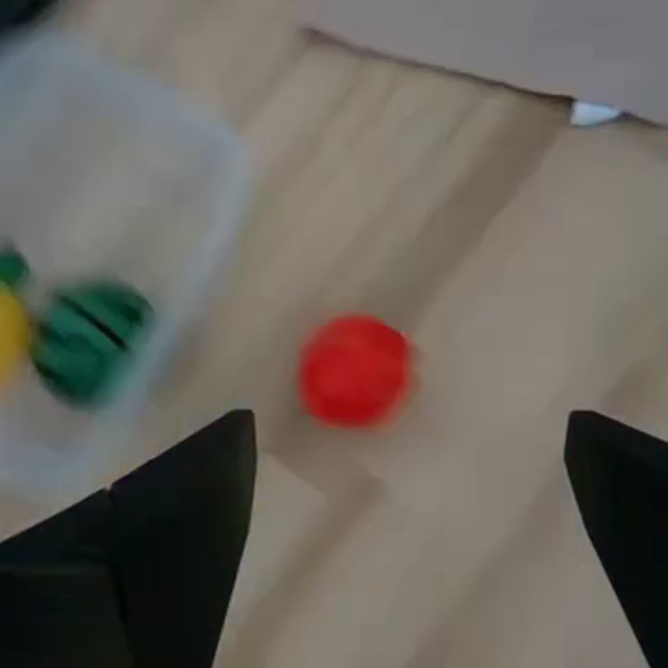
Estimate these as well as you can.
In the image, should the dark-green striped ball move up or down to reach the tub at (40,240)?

Up.

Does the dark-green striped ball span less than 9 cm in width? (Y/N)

Y.

